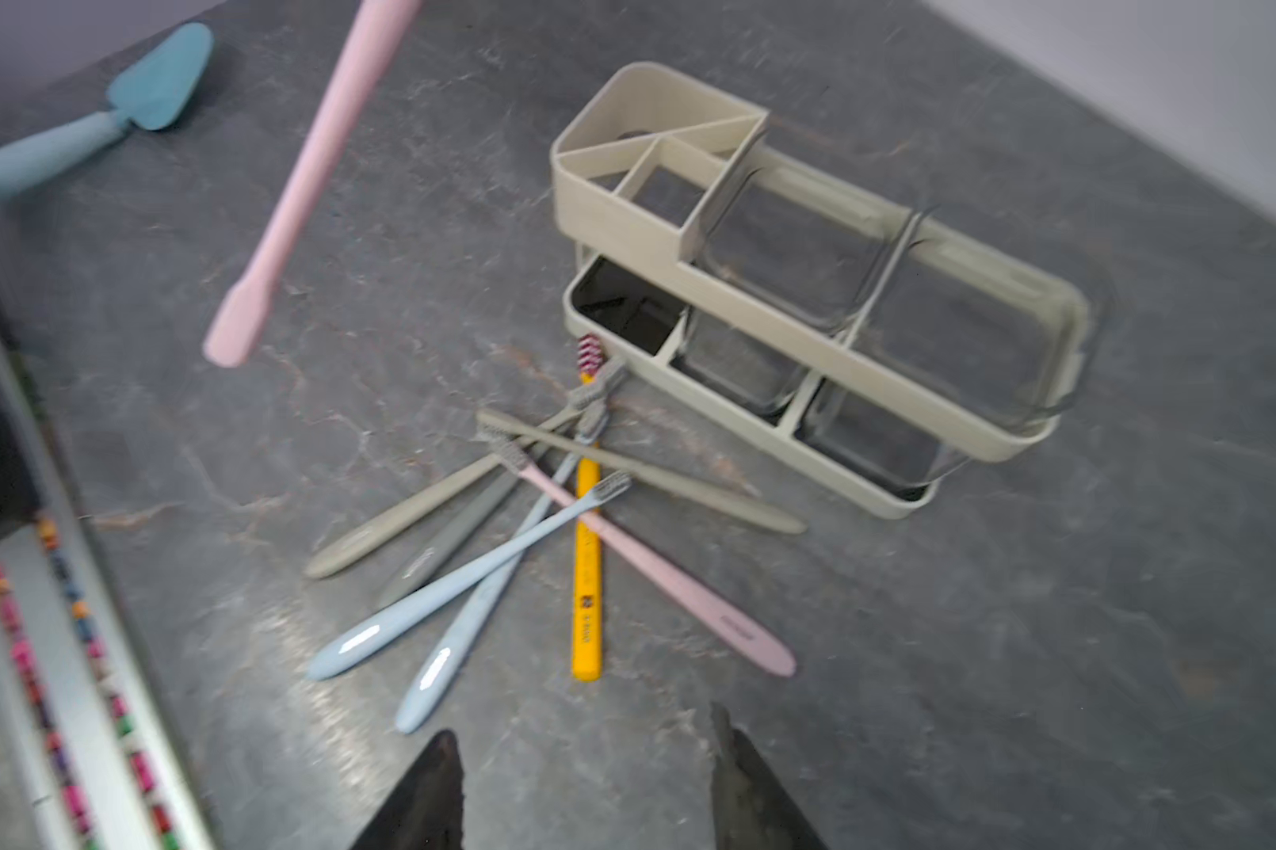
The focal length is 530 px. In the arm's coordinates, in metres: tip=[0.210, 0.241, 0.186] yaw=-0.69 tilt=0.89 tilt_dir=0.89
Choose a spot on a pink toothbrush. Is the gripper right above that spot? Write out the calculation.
Pink toothbrush: pixel (693, 596)
Spot straight below the gripper: (586, 737)
Offset right in the image ≈ 0.054 m
Offset up in the image ≈ 0.062 m
Image right, in the arm's axes = (cos(yaw), sin(yaw)) = (cos(-0.69), sin(-0.69)) = (0.771, -0.637)
Image up, in the arm's axes = (-sin(yaw), cos(yaw)) = (0.637, 0.771)
Move = offset right · image right + offset up · image up = 0.054 · (0.771, -0.637) + 0.062 · (0.637, 0.771) = (0.081, 0.013) m
New position = tip + move = (0.210, 0.241) + (0.081, 0.013) = (0.291, 0.254) m
Distance to move = √(0.081² + 0.013²) = 0.082 m
Lined up (within 0.02 m)? 0.082 ≥ 0.02, so no
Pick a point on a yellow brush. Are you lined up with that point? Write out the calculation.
Yellow brush: pixel (587, 546)
Spot straight below the gripper: (586, 737)
Offset right in the image ≈ 0.000 m
Offset up in the image ≈ 0.085 m
Image right, in the arm's axes = (cos(yaw), sin(yaw)) = (cos(-0.69), sin(-0.69)) = (0.771, -0.637)
Image up, in the arm's axes = (-sin(yaw), cos(yaw)) = (0.637, 0.771)
Move = offset right · image right + offset up · image up = 0.000 · (0.771, -0.637) + 0.085 · (0.637, 0.771) = (0.054, 0.066) m
New position = tip + move = (0.210, 0.241) + (0.054, 0.066) = (0.264, 0.307) m
Distance to move = √(0.054² + 0.066²) = 0.085 m
Lined up (within 0.02 m)? 0.085 ≥ 0.02, so no
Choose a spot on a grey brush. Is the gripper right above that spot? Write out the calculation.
Grey brush: pixel (423, 503)
Spot straight below the gripper: (586, 737)
Offset right in the image ≈ -0.091 m
Offset up in the image ≈ 0.107 m
Image right, in the arm's axes = (cos(yaw), sin(yaw)) = (cos(-0.69), sin(-0.69)) = (0.771, -0.637)
Image up, in the arm's axes = (-sin(yaw), cos(yaw)) = (0.637, 0.771)
Move = offset right · image right + offset up · image up = -0.091 · (0.771, -0.637) + 0.107 · (0.637, 0.771) = (-0.002, 0.140) m
New position = tip + move = (0.210, 0.241) + (-0.002, 0.140) = (0.208, 0.381) m
Distance to move = √((-0.002)² + 0.140²) = 0.140 m
Lined up (within 0.02 m)? 0.140 ≥ 0.02, so no
